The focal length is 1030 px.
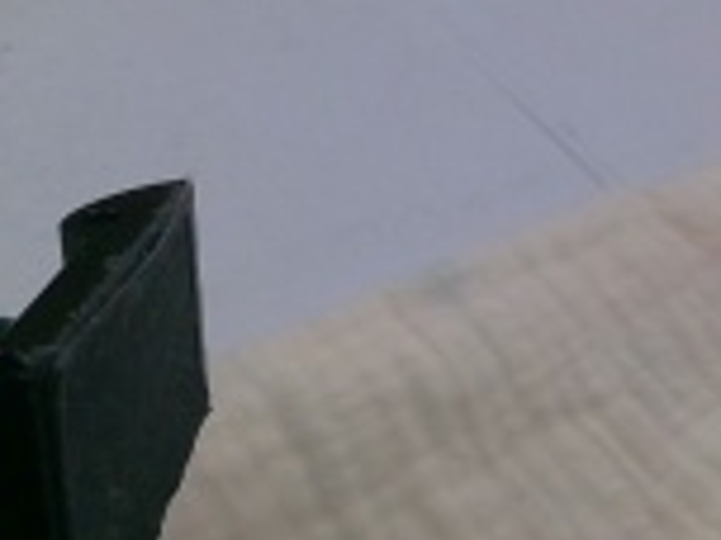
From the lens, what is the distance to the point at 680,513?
18.8 cm

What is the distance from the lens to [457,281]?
21.2 cm

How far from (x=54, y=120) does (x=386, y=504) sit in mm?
115

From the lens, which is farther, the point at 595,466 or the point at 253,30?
the point at 253,30

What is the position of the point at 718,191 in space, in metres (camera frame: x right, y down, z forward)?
(0.086, -0.019, 0.241)

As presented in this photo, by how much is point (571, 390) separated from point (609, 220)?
0.153ft

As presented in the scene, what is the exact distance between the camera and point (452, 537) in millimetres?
179

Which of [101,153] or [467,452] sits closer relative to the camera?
[467,452]

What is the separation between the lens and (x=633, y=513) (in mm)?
187

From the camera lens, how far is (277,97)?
24.7 centimetres

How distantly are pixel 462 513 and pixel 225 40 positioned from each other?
13.6 cm

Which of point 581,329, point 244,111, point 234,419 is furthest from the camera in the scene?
point 244,111

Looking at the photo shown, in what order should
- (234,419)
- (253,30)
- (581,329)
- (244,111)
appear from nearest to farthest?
(234,419)
(581,329)
(244,111)
(253,30)

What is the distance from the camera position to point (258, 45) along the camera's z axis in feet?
0.848

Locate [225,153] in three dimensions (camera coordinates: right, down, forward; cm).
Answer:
(-3.0, -2.6, 23.2)

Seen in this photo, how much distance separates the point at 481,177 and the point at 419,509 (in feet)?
0.287

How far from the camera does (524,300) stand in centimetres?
21.4

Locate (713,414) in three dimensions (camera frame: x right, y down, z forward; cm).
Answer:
(7.1, 2.9, 20.4)

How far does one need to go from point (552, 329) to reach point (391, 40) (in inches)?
3.85

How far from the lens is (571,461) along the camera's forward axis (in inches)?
7.58

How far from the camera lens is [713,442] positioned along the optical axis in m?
0.200

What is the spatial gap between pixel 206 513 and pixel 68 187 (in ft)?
0.264

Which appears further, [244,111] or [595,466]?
[244,111]
